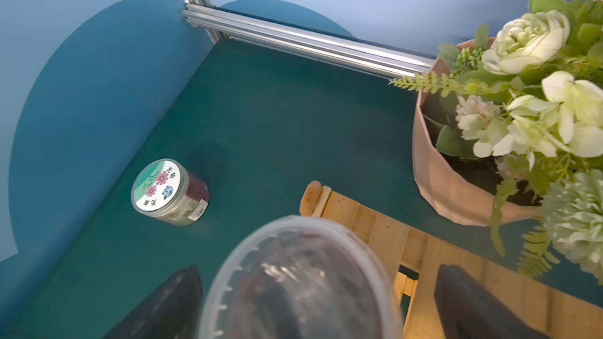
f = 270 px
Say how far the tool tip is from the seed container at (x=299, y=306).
Approx. 0.8 centimetres

